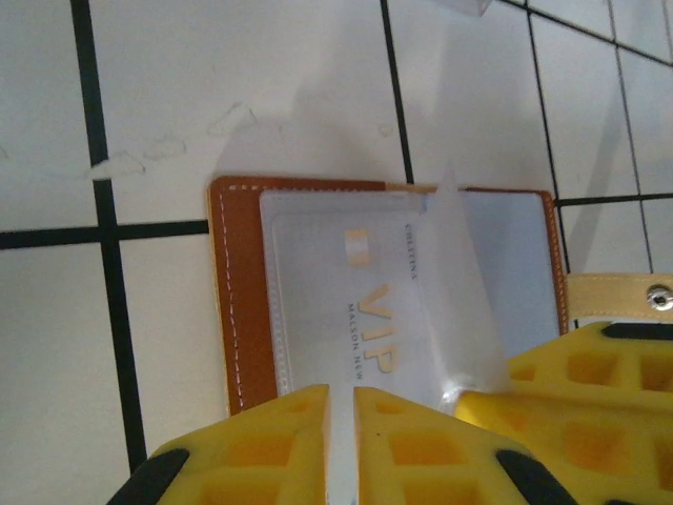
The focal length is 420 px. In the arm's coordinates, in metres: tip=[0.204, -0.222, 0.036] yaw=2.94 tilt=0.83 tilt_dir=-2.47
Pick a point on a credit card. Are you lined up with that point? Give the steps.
Credit card: at (358, 316)
Spot straight below the gripper: (282, 388)
Error right in the picture ≈ 0.027 m
Error up in the picture ≈ 0.020 m
Picture right, in the arm's axes = (cos(yaw), sin(yaw)) = (cos(2.94), sin(2.94)) = (-0.980, 0.200)
Picture up, in the arm's axes = (-sin(yaw), cos(yaw)) = (-0.200, -0.980)
Move = error right × picture right + error up × picture up = 0.027 × (-0.980, 0.200) + 0.020 × (-0.200, -0.980) = (-0.030, -0.014) m
Goal = tip + move = (0.204, -0.222) + (-0.030, -0.014) = (0.174, -0.236) m
Length of the move = √((-0.030)² + (-0.014)²) = 0.033 m
Lined up (within 0.02 m)? 0.033 ≥ 0.02, so no
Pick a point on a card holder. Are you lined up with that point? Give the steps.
Card holder: at (240, 316)
Spot straight below the gripper: (282, 388)
Error right in the picture ≈ -0.013 m
Error up in the picture ≈ 0.020 m
Picture right, in the arm's axes = (cos(yaw), sin(yaw)) = (cos(2.94), sin(2.94)) = (-0.980, 0.200)
Picture up, in the arm's axes = (-sin(yaw), cos(yaw)) = (-0.200, -0.980)
Move = error right × picture right + error up × picture up = -0.013 × (-0.980, 0.200) + 0.020 × (-0.200, -0.980) = (0.009, -0.022) m
Goal = tip + move = (0.204, -0.222) + (0.009, -0.022) = (0.213, -0.244) m
Length of the move = √(0.009² + (-0.022)²) = 0.024 m
Lined up (within 0.02 m)? 0.024 ≥ 0.02, so no
